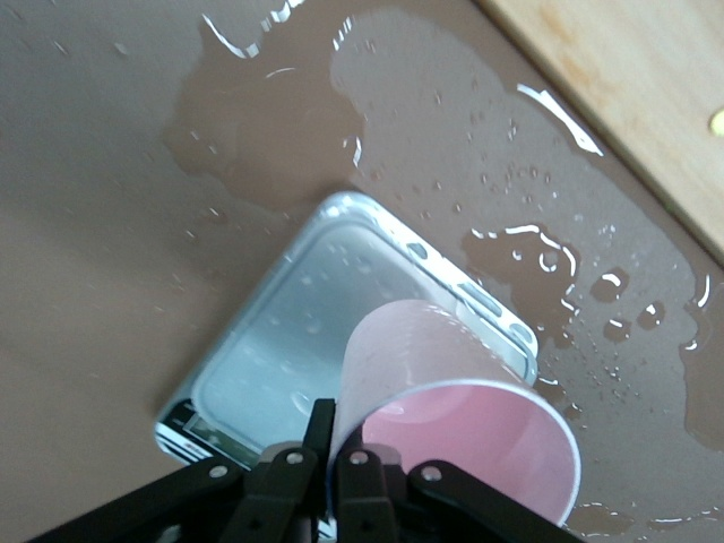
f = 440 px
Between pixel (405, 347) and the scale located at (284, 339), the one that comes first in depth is pixel (405, 347).
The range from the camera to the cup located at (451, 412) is 20.2 centimetres.
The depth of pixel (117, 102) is 22.4 centimetres.
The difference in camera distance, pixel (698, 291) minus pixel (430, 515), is 14.9 centimetres.
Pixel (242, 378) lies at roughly 23.3 centimetres from the camera.
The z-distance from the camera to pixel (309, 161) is 23.3 centimetres.
